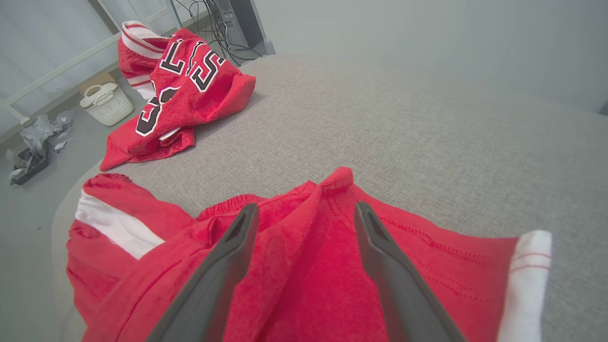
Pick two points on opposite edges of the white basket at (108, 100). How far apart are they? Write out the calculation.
True size ≈ 19.3 cm
Edge pixels: (90, 114), (122, 91)
Size in the image = √((122 − 90)² + (114 − 91)²) = 39 px
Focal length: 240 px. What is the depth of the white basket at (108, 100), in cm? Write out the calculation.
Distance = focal length × true size ÷ size in the image = 240 × 19.3 ÷ 39 = 118.8 cm
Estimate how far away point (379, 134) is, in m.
0.218
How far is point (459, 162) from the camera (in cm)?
18.0
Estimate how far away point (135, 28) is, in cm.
27.1
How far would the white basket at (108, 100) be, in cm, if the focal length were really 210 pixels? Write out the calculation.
Distance = focal length × true size ÷ size in the image = 210 × 19.3 ÷ 39 = 103.9 cm
